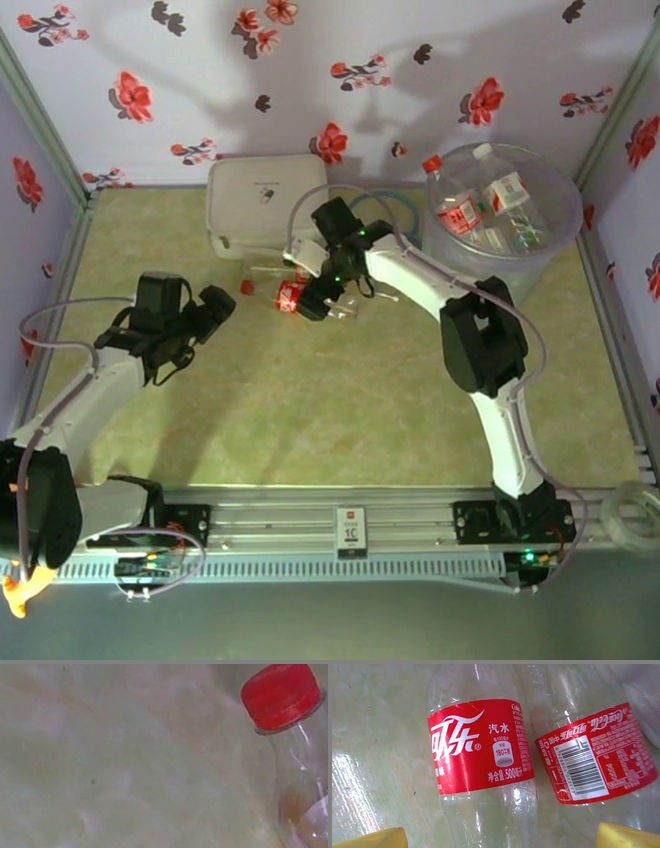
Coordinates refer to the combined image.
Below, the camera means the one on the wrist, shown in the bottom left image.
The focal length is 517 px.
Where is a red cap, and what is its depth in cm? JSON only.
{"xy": [280, 693], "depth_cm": 20.3}
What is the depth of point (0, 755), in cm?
18.2
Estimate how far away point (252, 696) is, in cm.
20.9
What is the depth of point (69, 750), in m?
0.196
